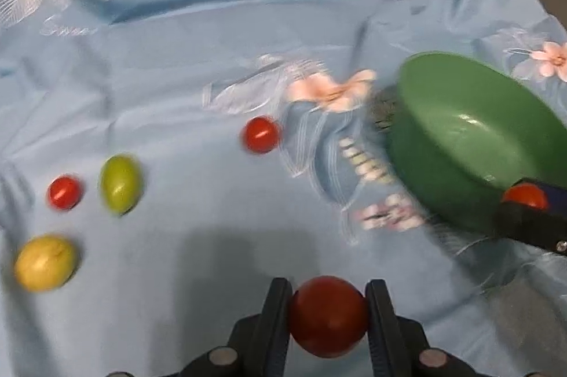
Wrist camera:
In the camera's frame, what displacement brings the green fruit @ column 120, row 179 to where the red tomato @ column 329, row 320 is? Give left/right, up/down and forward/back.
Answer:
right: 14.9 cm, down: 5.0 cm, back: 11.8 cm
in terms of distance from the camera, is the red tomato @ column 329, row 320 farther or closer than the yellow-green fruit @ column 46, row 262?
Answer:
closer
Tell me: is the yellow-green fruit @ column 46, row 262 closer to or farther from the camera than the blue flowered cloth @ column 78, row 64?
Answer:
closer
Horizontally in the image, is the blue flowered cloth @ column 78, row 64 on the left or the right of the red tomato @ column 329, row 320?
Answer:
left
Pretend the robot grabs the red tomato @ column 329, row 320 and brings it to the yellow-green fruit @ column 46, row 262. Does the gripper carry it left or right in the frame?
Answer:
left
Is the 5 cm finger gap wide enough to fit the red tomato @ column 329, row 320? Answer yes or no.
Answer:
yes
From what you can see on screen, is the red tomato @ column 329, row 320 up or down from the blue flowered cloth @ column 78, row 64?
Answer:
down
